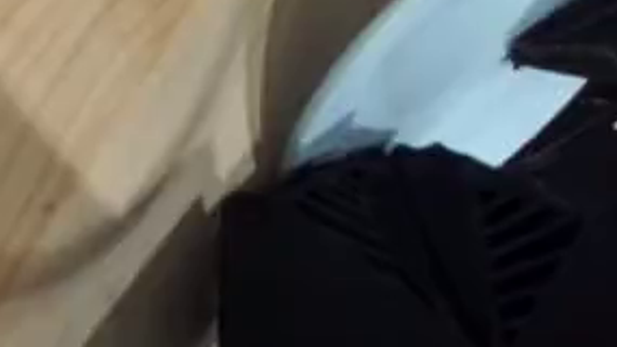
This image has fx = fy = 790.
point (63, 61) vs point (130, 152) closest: Point (63, 61)
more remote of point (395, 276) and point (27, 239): Point (395, 276)
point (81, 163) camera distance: 11.4 centimetres
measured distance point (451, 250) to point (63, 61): 8.7 centimetres
